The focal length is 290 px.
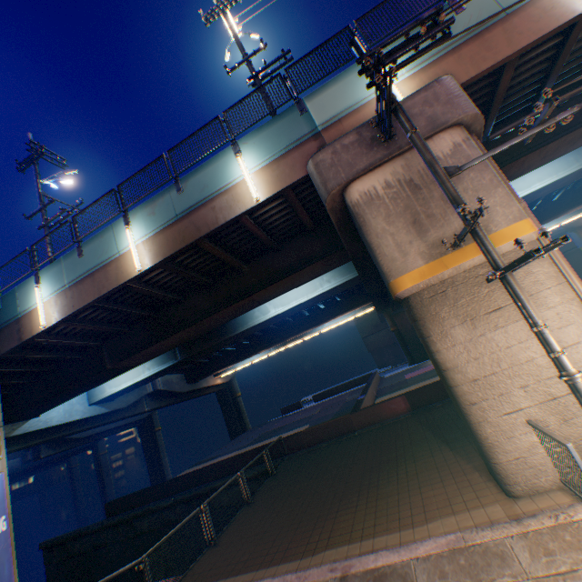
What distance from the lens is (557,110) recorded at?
10148mm

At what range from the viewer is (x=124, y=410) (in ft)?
84.1

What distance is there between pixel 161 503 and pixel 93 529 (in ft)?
19.2

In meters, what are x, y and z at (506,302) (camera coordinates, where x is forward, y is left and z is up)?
(6.23, -4.61, -0.24)

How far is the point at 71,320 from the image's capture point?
12172 millimetres

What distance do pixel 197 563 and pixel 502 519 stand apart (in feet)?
26.5

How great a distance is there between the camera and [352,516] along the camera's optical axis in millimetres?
7473

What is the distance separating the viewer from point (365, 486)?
8.83 m

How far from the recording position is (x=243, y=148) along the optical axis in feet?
32.5

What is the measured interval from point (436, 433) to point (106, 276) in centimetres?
1358

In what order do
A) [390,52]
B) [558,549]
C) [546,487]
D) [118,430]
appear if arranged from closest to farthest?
[558,549], [546,487], [390,52], [118,430]

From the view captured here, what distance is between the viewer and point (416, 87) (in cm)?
833

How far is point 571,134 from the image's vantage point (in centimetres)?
1005

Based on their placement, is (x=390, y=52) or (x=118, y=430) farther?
(x=118, y=430)

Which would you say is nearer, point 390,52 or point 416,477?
point 390,52

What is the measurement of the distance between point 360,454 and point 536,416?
24.7 feet

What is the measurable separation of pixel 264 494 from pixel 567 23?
17.6 m

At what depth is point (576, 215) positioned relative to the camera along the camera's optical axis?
28.3 meters

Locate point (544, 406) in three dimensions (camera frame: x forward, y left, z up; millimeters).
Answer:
(5758, -5011, -2294)

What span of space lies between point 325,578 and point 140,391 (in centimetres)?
2539

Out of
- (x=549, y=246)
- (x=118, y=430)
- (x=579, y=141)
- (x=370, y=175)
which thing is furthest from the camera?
(x=118, y=430)

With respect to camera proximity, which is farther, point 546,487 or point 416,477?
point 416,477

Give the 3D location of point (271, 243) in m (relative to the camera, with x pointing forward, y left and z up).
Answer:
(11.91, 0.80, 1.95)
